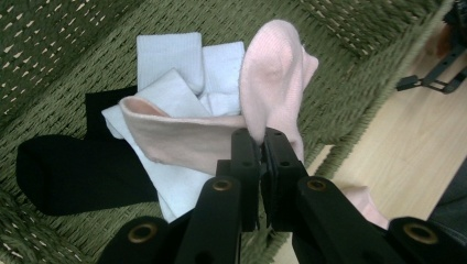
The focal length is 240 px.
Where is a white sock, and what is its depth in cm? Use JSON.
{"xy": [169, 52], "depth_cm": 25.7}
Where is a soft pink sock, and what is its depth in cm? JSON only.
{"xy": [279, 67], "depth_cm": 11.8}
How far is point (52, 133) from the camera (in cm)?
24.2
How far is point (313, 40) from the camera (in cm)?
29.6
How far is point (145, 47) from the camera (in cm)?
25.6
